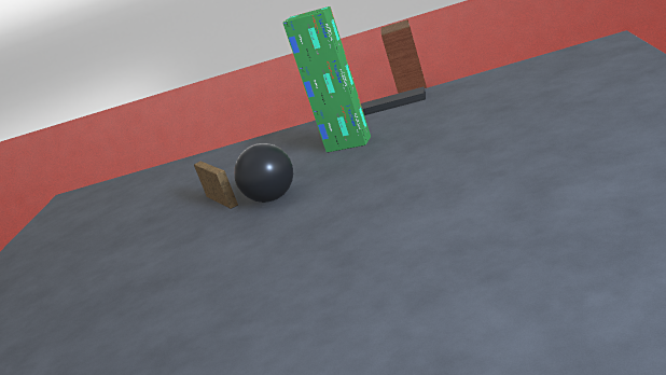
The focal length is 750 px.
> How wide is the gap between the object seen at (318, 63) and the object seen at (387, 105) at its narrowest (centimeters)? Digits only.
10.0
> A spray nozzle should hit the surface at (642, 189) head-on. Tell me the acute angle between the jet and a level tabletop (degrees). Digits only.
90
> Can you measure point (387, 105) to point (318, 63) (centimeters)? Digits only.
18.3
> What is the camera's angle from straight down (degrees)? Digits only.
69
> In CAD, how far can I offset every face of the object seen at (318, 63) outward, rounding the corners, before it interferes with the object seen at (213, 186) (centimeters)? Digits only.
15.0
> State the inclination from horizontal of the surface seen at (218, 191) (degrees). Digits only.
89
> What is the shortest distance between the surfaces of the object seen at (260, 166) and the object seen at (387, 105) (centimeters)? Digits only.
22.5
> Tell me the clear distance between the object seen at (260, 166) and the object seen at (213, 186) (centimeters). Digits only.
1.4
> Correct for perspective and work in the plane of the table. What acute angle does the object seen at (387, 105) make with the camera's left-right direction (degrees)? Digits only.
7
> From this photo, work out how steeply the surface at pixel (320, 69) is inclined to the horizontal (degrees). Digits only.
90
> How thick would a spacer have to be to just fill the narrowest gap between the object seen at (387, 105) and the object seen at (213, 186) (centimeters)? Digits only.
25.0
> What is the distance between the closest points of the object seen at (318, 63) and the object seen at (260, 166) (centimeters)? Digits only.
9.7
